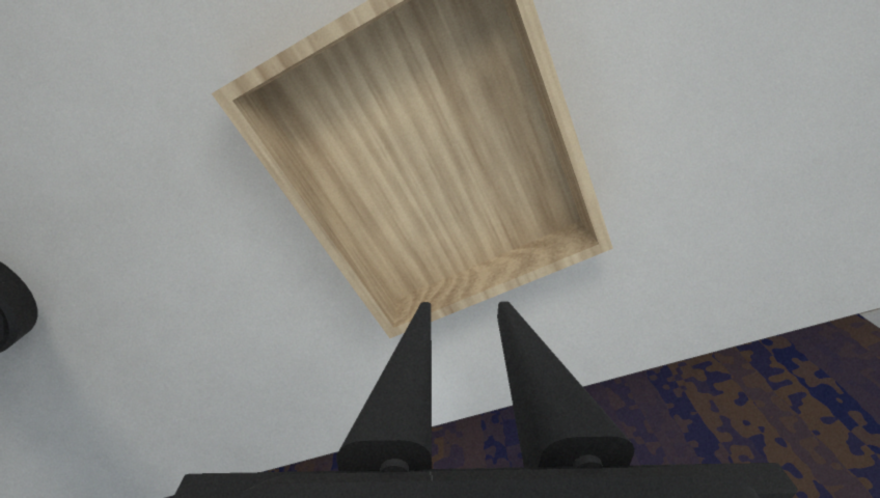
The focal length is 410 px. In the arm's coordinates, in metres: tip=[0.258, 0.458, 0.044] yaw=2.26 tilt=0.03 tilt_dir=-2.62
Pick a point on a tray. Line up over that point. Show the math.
Tray: at (425, 151)
Where the gripper would land: (446, 168)
Gap right in the picture ≈ -0.014 m
Gap up in the picture ≈ 0.010 m
Picture right, in the arm's axes = (cos(yaw), sin(yaw)) = (cos(2.26), sin(2.26)) = (-0.636, 0.772)
Picture up, in the arm's axes = (-sin(yaw), cos(yaw)) = (-0.772, -0.636)
Move = gap right × picture right + gap up × picture up = -0.014 × (-0.636, 0.772) + 0.010 × (-0.772, -0.636) = (0.001, -0.017) m
Goal = tip + move = (0.258, 0.458) + (0.001, -0.017) = (0.259, 0.441) m
Length of the move = √(0.001² + (-0.017)²) = 0.017 m
Lined up before moving (within 0.02 m)? 0.017 < 0.02, so yes
